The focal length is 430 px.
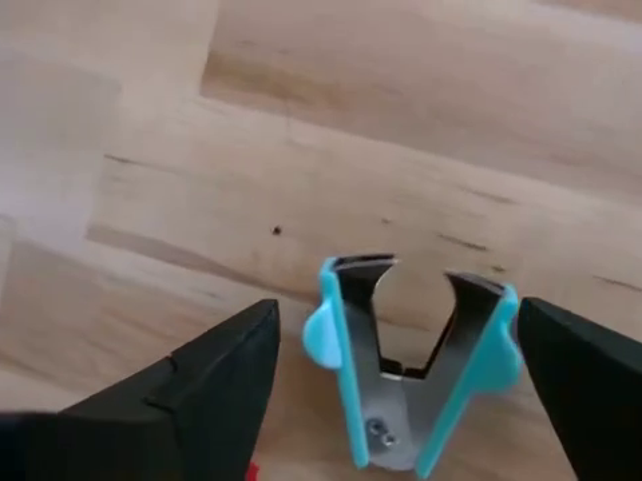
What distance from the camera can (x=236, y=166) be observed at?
0.397 ft

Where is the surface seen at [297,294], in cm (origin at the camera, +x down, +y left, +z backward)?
(1.5, 0.6, -11.9)

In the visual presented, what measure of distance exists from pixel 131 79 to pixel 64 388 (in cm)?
9.1

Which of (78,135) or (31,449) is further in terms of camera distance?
(78,135)

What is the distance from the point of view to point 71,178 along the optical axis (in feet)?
0.428

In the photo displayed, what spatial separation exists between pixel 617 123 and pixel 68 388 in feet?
0.550

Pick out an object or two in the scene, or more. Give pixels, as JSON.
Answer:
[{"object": "teal staple remover", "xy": [411, 361]}]

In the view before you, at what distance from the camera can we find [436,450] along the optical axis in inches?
4.02

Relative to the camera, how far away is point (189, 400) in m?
0.064

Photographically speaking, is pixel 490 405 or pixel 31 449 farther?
pixel 490 405

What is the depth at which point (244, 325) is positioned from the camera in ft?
0.293

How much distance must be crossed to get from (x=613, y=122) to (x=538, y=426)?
81mm

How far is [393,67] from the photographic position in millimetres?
112

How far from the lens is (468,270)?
0.110 meters

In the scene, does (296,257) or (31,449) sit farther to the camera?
(296,257)

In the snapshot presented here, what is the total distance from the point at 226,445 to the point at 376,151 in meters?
0.076

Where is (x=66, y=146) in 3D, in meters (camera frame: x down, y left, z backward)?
(-0.027, 0.072, -0.131)

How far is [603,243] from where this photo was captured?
10.3cm
